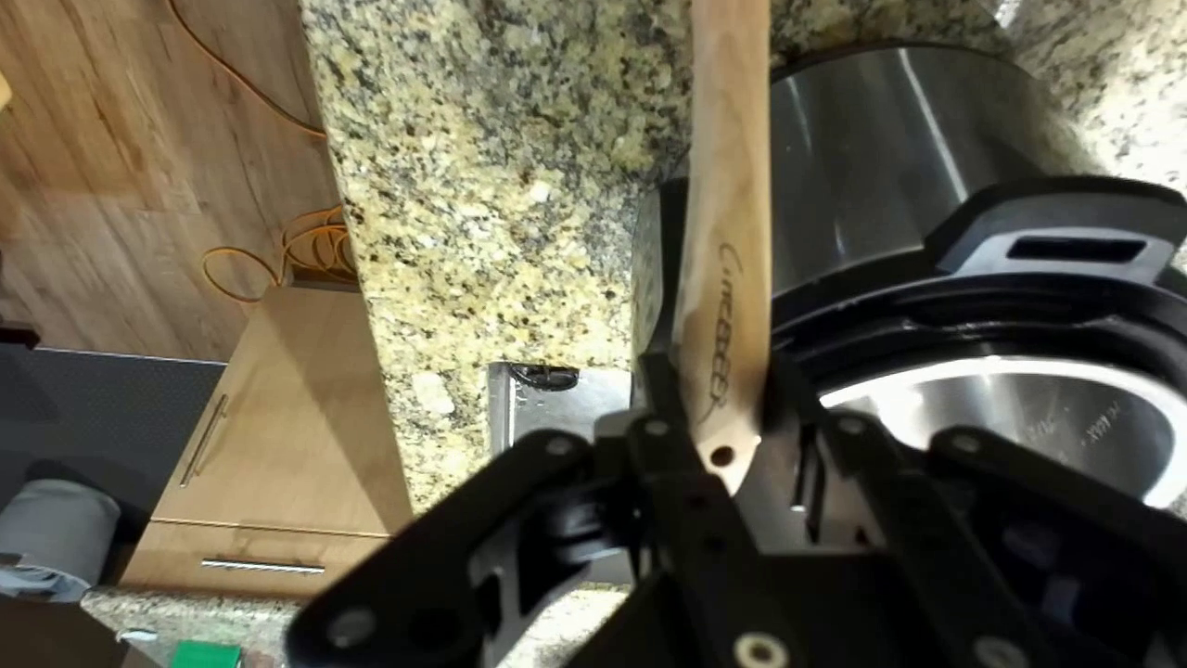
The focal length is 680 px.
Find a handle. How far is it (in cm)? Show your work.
Location: (220, 406)
Endpoints: (182, 486), (227, 395)
Apparent size = √((227 - 182)² + (486 - 395)²) = 102 px
Actual size ≈ 19.8 cm
Distance from the camera = focal length · actual size / apparent size = 680 · 19.8 / 102 = 132.0 cm
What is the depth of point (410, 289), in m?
0.513
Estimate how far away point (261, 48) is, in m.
1.266
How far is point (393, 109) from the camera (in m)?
0.398
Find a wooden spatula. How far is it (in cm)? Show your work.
Location: (723, 298)
Endpoints: (684, 244), (770, 247)
Apparent size = √((770 - 684)² + (247 - 244)²) = 86 px
Actual size ≈ 2.0 cm
Distance from the camera = focal length · actual size / apparent size = 680 · 2.0 / 86 = 15.8 cm
